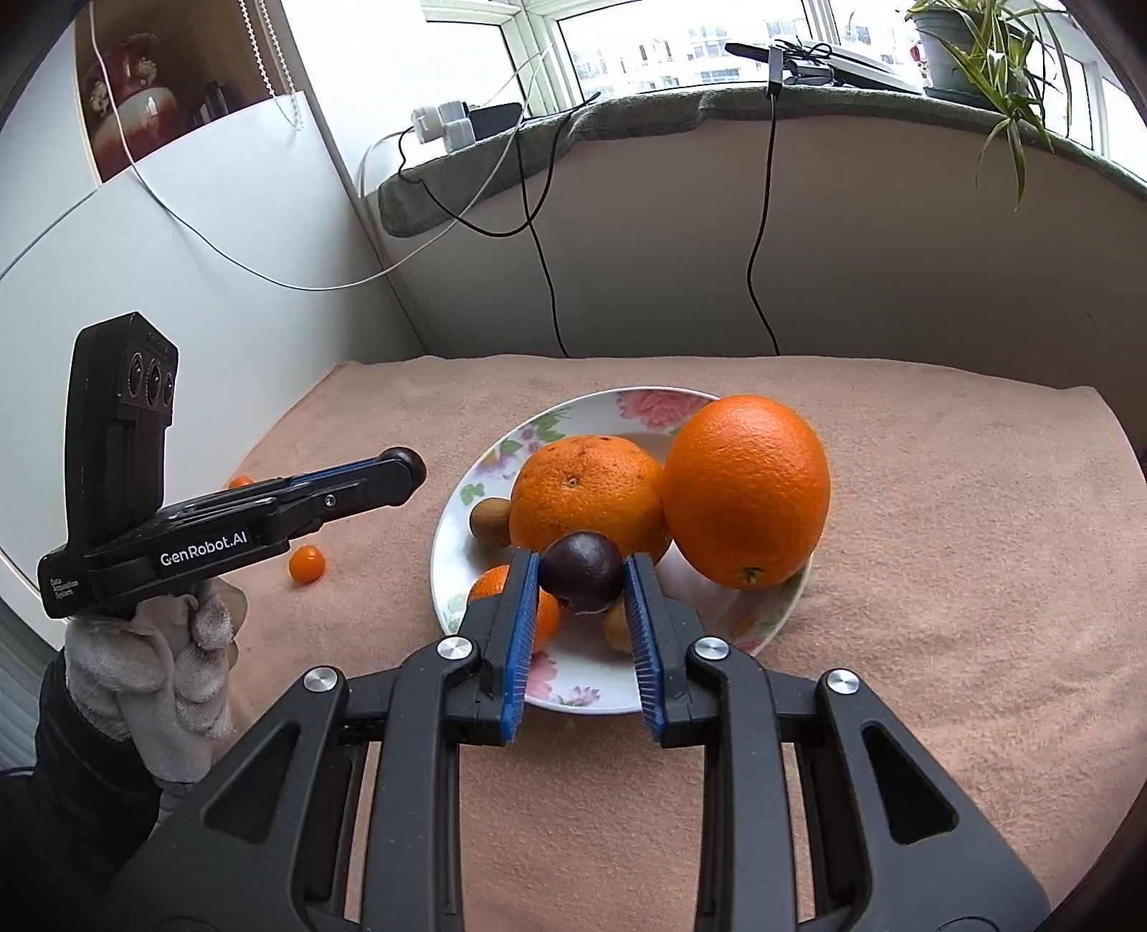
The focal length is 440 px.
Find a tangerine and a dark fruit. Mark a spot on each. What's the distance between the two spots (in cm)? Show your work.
Tangerine: at (746, 490), depth ≈ 12.8 cm
Dark fruit: at (579, 568), depth ≈ 11.4 cm
Gap across the image ≈ 5.5 cm
Depth gap = 12.8 - 11.4 = 1.4 cm
Straight-line distance = √(gap across the image² + depth gap²) = √(5.5² + 1.4²) = 5.7 cm
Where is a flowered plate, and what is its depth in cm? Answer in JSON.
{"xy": [583, 677], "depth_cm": 15.3}
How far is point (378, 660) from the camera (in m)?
0.201
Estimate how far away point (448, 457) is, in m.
0.310
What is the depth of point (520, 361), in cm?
37.6
